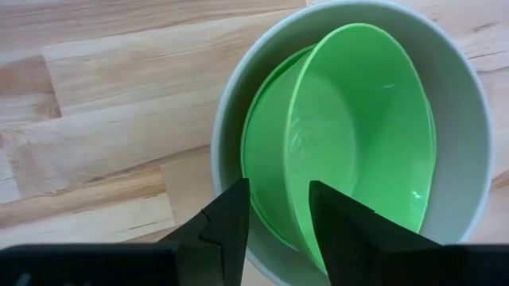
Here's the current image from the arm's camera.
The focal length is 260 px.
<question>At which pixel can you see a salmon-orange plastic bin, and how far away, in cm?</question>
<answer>not found</answer>
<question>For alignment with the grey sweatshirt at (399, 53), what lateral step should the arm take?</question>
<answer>not in the image</answer>
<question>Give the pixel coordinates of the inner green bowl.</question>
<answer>(359, 136)</answer>
